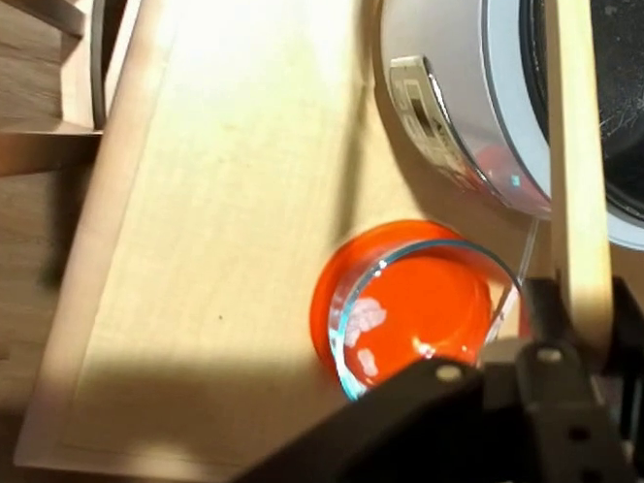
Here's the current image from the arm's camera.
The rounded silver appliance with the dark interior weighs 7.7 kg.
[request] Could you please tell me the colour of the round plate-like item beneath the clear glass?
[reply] Orange-red
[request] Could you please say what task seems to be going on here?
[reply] The gripper seems to be reaching towards a clear glass container on the table, perhaps to pick it up.
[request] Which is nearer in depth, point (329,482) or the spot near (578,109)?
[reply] point (329,482)
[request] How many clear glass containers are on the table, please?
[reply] Just one
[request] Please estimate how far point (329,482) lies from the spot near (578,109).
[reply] 109 mm
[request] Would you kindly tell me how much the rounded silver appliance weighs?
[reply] The rounded silver appliance weighs 7.7 kg.
